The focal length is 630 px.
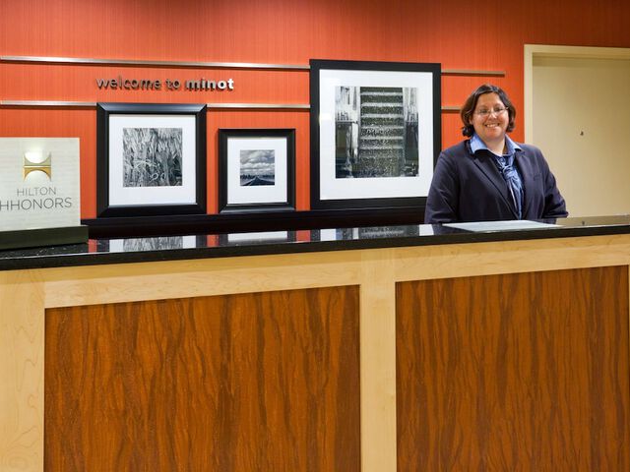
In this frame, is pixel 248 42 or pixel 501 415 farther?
pixel 248 42

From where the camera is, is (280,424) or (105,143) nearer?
(280,424)

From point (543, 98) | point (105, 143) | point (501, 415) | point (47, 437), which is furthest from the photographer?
point (543, 98)

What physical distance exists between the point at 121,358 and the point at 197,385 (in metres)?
0.17

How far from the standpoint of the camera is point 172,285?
129cm

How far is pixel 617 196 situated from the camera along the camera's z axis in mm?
3975

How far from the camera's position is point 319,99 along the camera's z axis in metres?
3.29

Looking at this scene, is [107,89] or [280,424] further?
[107,89]

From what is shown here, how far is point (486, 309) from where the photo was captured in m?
1.50

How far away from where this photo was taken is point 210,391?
1328 millimetres

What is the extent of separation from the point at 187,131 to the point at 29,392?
205cm

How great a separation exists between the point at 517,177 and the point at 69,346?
1693 mm

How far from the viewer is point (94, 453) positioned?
1259 mm

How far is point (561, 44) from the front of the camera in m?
3.70

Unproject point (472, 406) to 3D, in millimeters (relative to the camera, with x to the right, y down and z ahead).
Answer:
(377, 407, 1499)

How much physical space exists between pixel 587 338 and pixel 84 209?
7.61ft

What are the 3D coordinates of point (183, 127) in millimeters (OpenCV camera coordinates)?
(-641, -530, 3081)

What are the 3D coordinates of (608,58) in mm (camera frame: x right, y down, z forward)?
(1798, -1087, 3838)

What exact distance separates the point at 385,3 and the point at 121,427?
2784mm

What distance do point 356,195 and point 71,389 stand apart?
89.8 inches

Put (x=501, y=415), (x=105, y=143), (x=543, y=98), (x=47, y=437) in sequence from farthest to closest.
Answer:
1. (x=543, y=98)
2. (x=105, y=143)
3. (x=501, y=415)
4. (x=47, y=437)

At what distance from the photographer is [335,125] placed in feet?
10.9

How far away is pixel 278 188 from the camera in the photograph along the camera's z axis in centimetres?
323
